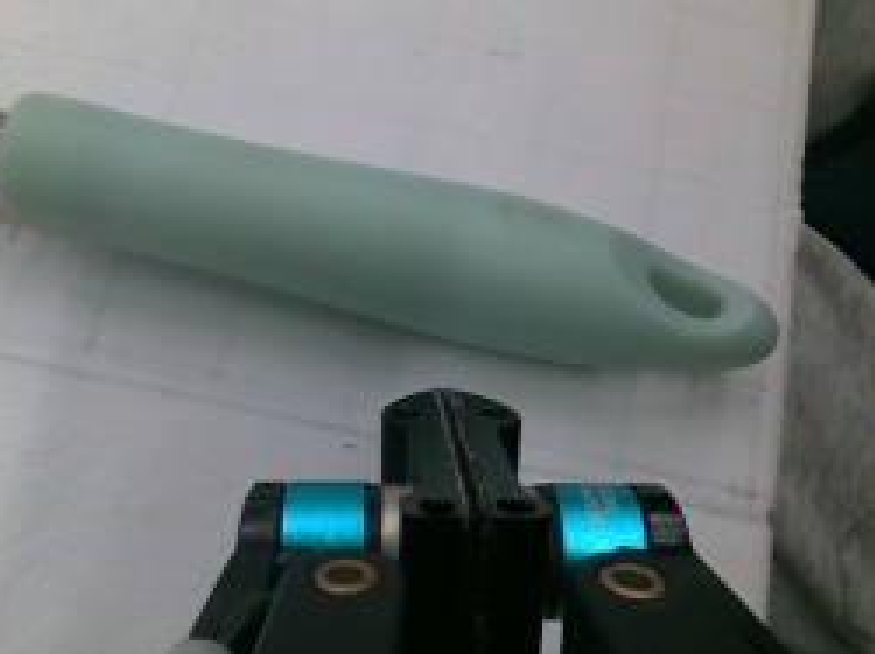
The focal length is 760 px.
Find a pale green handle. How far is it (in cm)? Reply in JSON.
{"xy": [498, 271], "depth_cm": 11.9}
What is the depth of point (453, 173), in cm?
14.6
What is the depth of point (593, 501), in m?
0.080
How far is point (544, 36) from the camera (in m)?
0.154
